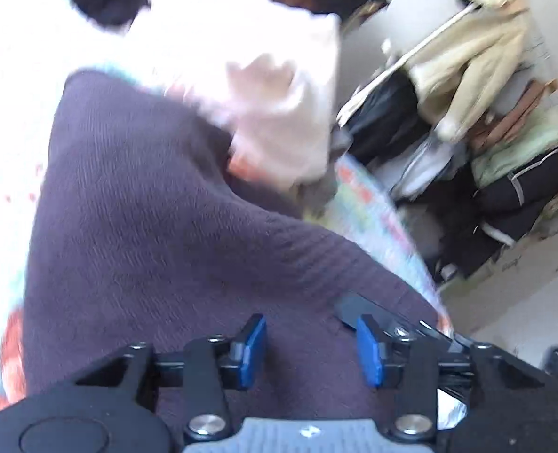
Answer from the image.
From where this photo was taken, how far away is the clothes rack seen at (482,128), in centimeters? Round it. 127
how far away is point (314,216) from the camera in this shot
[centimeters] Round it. 58
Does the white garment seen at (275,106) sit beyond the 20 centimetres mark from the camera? yep
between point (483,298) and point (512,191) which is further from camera point (483,298)
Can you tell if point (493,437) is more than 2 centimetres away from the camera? yep
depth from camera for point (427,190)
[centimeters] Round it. 172
